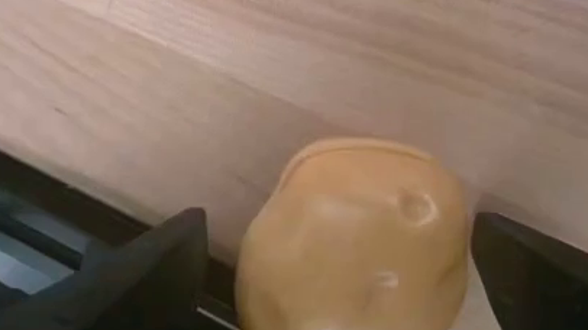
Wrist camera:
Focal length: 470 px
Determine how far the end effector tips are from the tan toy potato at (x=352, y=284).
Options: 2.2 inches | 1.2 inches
1.2 inches
